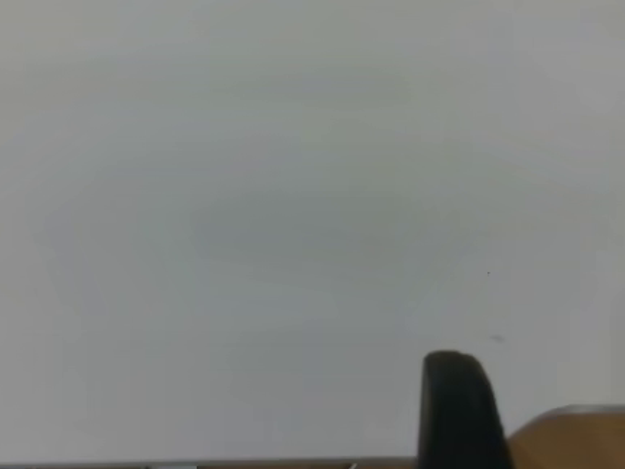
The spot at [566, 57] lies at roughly 21.4 in from the camera.
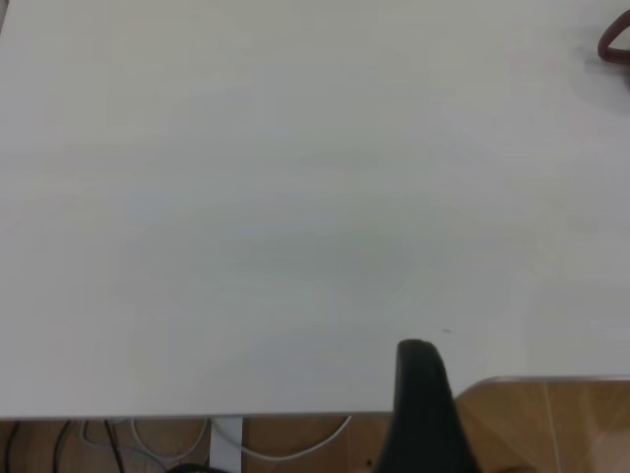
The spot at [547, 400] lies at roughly 48.4 in from the camera.
